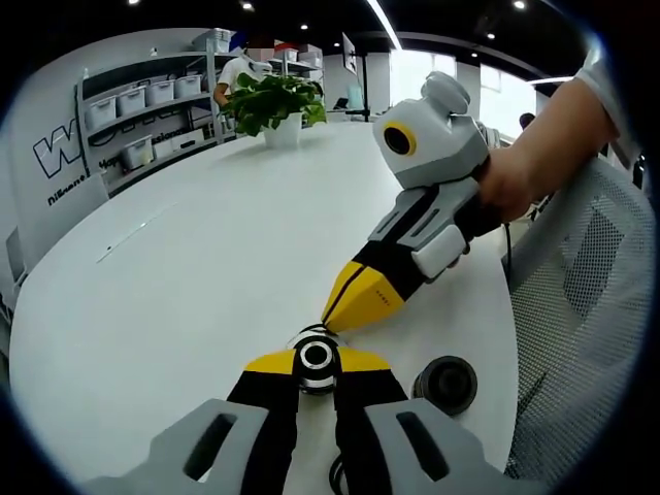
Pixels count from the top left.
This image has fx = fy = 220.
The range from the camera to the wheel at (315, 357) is 123 mm.
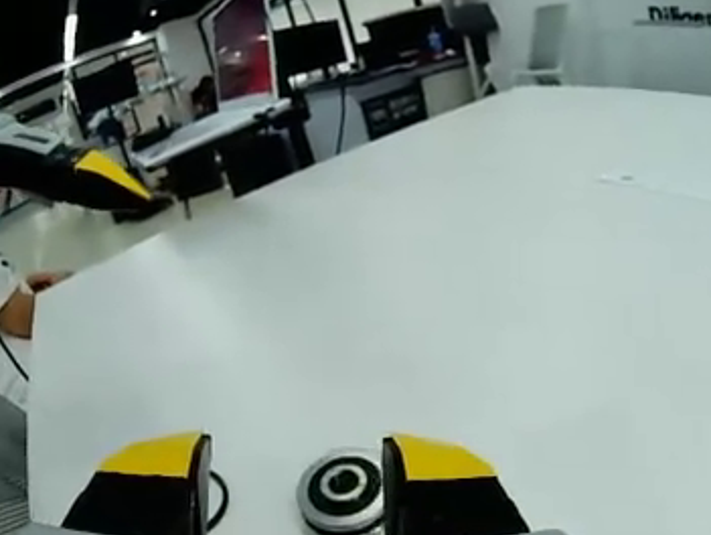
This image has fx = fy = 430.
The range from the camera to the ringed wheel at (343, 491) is 161 mm.
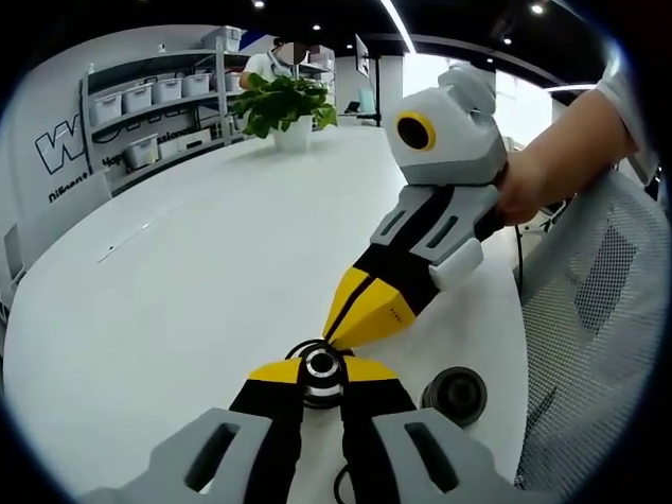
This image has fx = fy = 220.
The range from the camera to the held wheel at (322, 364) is 122 mm.
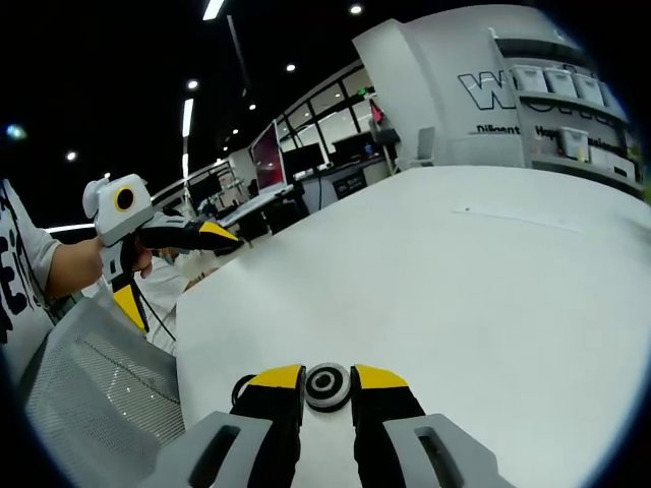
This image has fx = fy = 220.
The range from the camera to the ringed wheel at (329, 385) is 146 mm.
